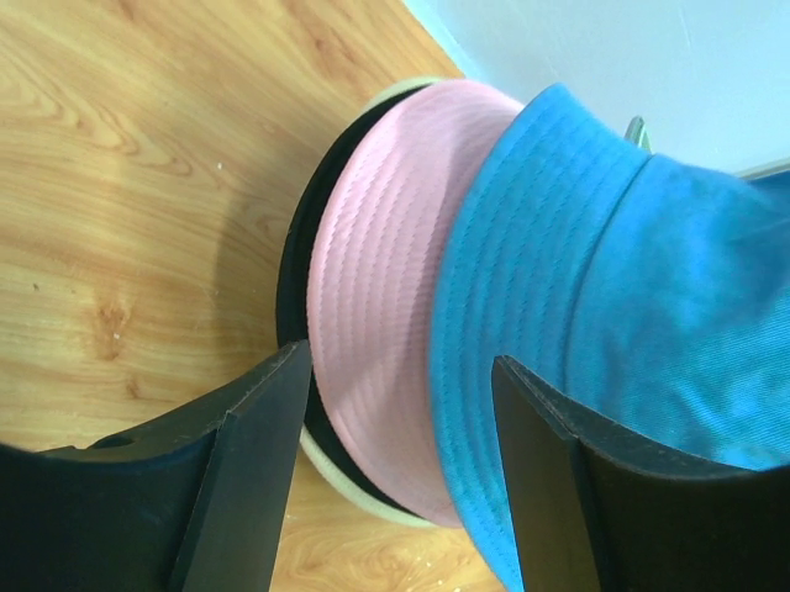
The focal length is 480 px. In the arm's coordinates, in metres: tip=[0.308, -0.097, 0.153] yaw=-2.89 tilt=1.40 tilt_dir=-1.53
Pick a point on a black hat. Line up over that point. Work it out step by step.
Black hat: pixel (294, 278)
Going straight down, the gripper lands at: (165, 410)
Offset right in the image ≈ -0.002 m
Offset up in the image ≈ 0.045 m
Image right, in the arm's axes = (cos(yaw), sin(yaw)) = (cos(-2.89), sin(-2.89)) = (-0.969, -0.249)
Image up, in the arm's axes = (-sin(yaw), cos(yaw)) = (0.249, -0.969)
Move = offset right * image right + offset up * image up = -0.002 * (-0.969, -0.249) + 0.045 * (0.249, -0.969) = (0.013, -0.043) m
New position = tip + move = (0.308, -0.097) + (0.013, -0.043) = (0.321, -0.140) m
Distance to move = sqrt(0.013^2 + (-0.043)^2) = 0.045 m
Already lined up (within 0.02 m)? 0.045 >= 0.02, so no
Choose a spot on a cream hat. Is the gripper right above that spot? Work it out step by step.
Cream hat: pixel (340, 487)
Going straight down, the gripper lands at: (165, 410)
Offset right in the image ≈ 0.080 m
Offset up in the image ≈ -0.031 m
Image right, in the arm's axes = (cos(yaw), sin(yaw)) = (cos(-2.89), sin(-2.89)) = (-0.969, -0.249)
Image up, in the arm's axes = (-sin(yaw), cos(yaw)) = (0.249, -0.969)
Move = offset right * image right + offset up * image up = 0.080 * (-0.969, -0.249) + (-0.031) * (0.249, -0.969) = (-0.085, 0.010) m
New position = tip + move = (0.308, -0.097) + (-0.085, 0.010) = (0.223, -0.087) m
Distance to move = sqrt((-0.085)^2 + 0.010^2) = 0.086 m
Lined up (within 0.02 m)? 0.086 >= 0.02, so no
